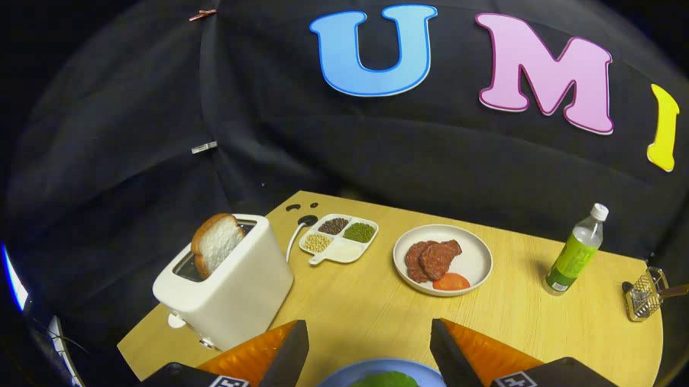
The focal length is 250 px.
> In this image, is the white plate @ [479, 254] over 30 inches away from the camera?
No.
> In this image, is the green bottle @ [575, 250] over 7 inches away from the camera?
Yes.
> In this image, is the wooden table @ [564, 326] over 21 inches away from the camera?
No.
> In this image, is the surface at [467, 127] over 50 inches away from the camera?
No.
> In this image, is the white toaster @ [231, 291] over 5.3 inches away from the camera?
Yes.
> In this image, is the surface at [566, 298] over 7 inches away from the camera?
Yes.
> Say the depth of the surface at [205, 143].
32.8 inches.
